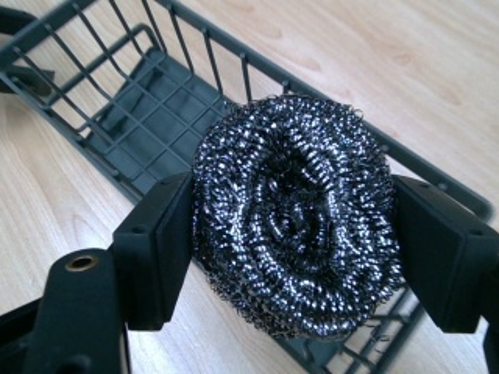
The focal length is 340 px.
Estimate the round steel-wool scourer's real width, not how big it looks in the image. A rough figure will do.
0.05 m

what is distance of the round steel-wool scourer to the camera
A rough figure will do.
0.09 m

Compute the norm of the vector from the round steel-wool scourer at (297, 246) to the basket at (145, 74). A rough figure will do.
0.20 m

